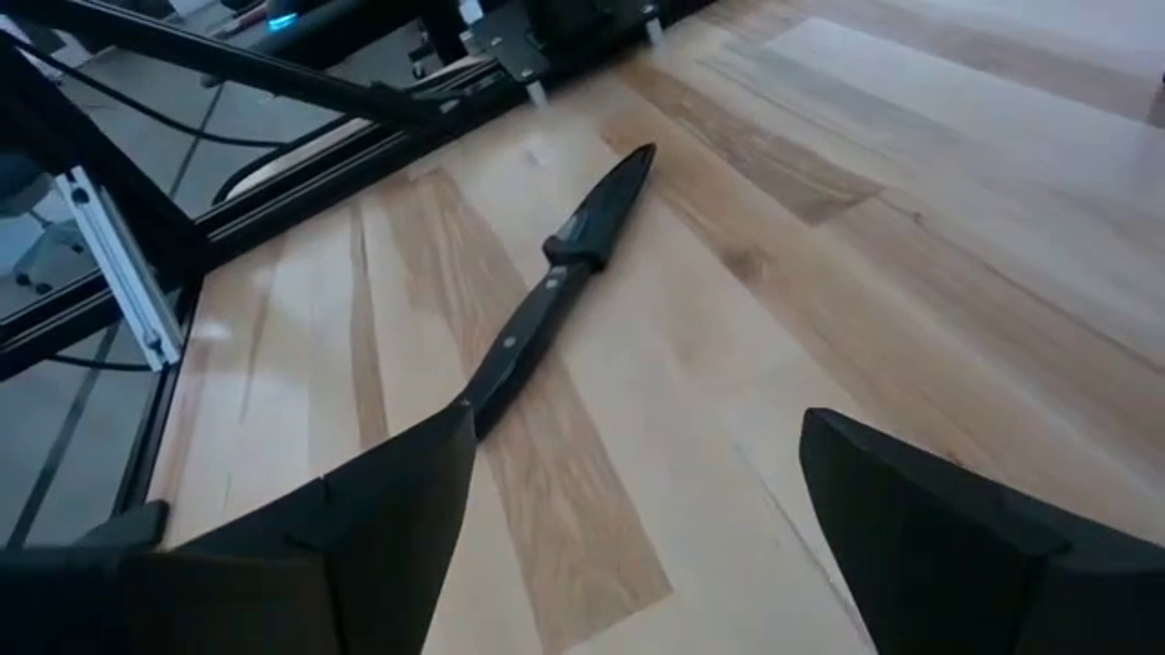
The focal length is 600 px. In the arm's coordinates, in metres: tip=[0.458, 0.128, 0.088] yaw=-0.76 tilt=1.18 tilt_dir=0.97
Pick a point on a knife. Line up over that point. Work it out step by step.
Knife: at (579, 246)
Going straight down, the gripper lands at: (744, 616)
Offset right in the image: about -0.045 m
Offset up in the image: about 0.175 m
Image right, in the arm's axes = (cos(yaw), sin(yaw)) = (cos(-0.76), sin(-0.76)) = (0.725, -0.689)
Image up, in the arm's axes = (-sin(yaw), cos(yaw)) = (0.689, 0.725)
Move = offset right * image right + offset up * image up = -0.045 * (0.725, -0.689) + 0.175 * (0.689, 0.725) = (0.088, 0.158) m
Goal = tip + move = (0.458, 0.128) + (0.088, 0.158) = (0.546, 0.286) m
Length of the move = sqrt(0.088^2 + 0.158^2) = 0.181 m
Lined up to begin with (within 0.02 m)? 0.181 >= 0.02, so no
